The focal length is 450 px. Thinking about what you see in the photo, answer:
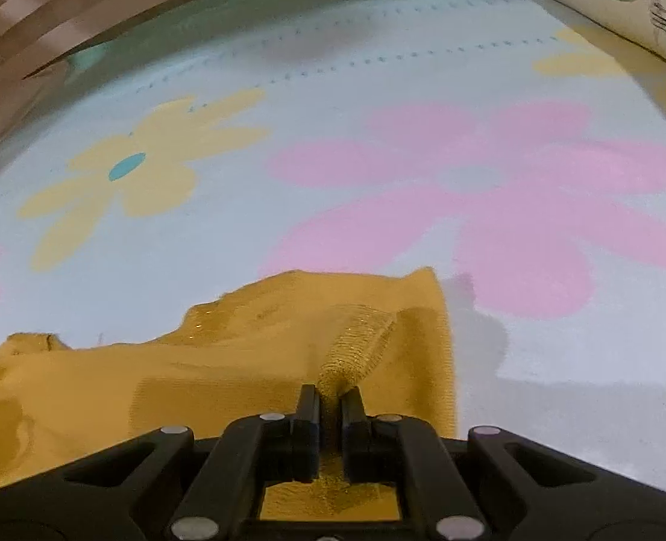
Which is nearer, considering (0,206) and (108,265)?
(108,265)

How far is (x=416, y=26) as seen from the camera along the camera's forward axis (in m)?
0.463

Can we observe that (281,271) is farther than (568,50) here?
No

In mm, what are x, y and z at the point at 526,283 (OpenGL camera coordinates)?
(101, -6, -219)

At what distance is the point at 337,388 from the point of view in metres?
0.139

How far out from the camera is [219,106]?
45.0cm

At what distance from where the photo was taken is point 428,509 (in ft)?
0.195

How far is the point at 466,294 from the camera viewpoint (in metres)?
0.226

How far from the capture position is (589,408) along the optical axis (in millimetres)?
169

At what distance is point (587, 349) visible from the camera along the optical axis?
186 millimetres

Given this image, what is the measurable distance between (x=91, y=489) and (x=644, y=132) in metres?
0.370

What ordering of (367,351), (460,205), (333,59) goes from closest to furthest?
(367,351), (460,205), (333,59)

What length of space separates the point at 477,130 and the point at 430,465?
28.8cm

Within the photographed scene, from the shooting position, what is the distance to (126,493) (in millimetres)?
60

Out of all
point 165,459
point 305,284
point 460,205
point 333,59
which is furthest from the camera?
point 333,59

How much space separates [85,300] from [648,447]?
371 mm

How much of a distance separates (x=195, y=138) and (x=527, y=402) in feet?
1.236

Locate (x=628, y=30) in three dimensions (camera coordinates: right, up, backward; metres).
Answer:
(0.272, 0.228, -0.308)

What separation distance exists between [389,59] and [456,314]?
0.310 metres

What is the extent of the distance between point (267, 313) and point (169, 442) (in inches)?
5.62

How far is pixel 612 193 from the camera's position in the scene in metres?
0.241

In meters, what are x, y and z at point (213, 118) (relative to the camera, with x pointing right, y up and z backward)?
(-0.122, 0.157, -0.434)

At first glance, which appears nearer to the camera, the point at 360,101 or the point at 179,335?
the point at 179,335
